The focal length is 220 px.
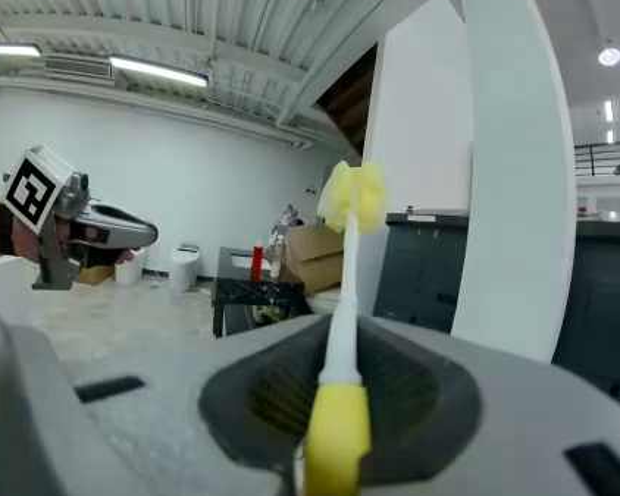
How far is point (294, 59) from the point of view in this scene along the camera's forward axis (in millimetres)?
1809

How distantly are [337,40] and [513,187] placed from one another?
175.5cm

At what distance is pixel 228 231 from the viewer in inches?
138.46

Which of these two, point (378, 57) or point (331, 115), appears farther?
point (331, 115)

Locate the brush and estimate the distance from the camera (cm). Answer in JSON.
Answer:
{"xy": [338, 320], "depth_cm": 10.9}

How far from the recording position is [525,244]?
0.983 ft

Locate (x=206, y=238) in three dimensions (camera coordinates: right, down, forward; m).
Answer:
(-1.619, -0.118, 3.416)

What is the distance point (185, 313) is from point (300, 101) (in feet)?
8.921

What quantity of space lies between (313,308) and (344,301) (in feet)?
4.930

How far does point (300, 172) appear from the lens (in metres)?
3.755

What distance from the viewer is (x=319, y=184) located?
154.32 inches

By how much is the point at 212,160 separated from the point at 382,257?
310.0 cm

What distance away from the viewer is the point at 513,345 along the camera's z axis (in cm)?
30.8

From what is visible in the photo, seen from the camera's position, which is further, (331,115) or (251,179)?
(251,179)

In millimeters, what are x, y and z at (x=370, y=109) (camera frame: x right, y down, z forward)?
(362, -872, 1180)

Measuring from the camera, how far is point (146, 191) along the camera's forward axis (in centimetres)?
295.4

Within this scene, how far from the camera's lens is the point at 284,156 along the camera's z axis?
3601mm
